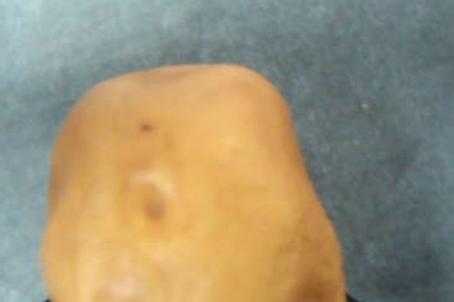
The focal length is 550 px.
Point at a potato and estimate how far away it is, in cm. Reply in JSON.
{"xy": [193, 279], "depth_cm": 8.6}
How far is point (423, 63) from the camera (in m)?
0.153
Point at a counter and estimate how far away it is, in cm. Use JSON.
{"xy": [421, 84], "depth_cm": 15.3}
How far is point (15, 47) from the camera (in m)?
0.173
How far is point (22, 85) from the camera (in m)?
0.170
